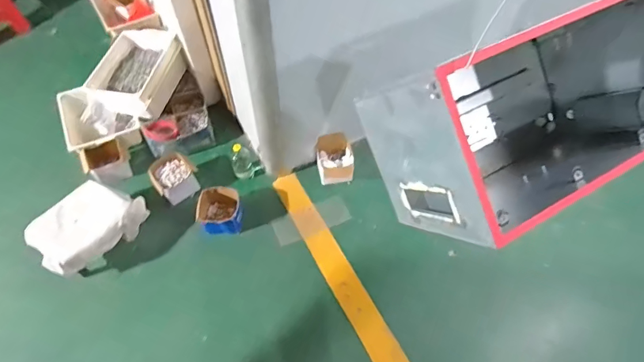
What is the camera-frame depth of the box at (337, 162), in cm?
166.0
